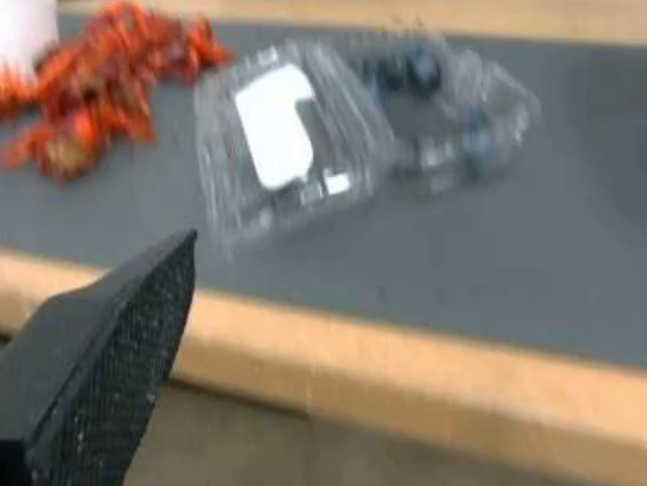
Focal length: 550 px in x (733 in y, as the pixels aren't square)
Query: Along the viewing direction, how far away is the spot at pixel [279, 149], in cm? Use a full sentence.
Result: Judging by eye, the spot at pixel [279, 149] is 34.8 cm from the camera.
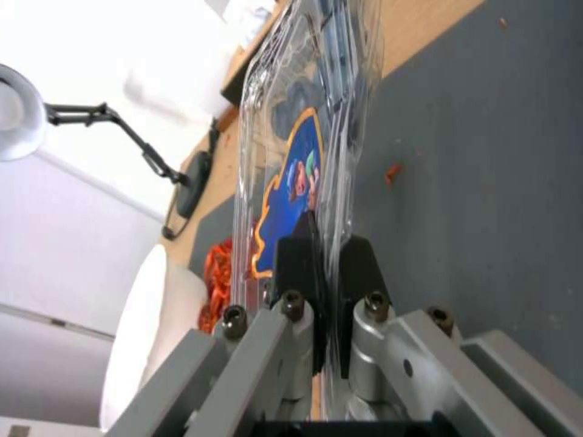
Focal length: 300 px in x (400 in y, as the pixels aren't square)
Query: Along the viewing direction, how far away is the spot at pixel [197, 259], in cm? Use a full sentence.
Result: Judging by eye, the spot at pixel [197, 259] is 63.6 cm from the camera.
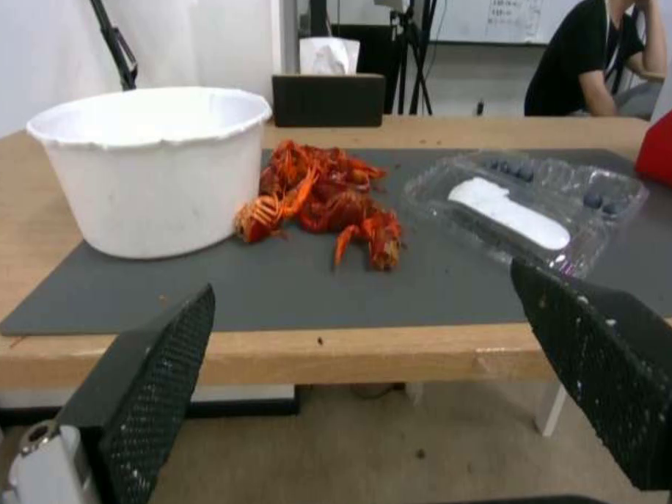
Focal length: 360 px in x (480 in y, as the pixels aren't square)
Query: Along the viewing direction, how far away is the spot at pixel [549, 346], in cm? Use a full sentence.
Result: Judging by eye, the spot at pixel [549, 346] is 10.0 cm from the camera.
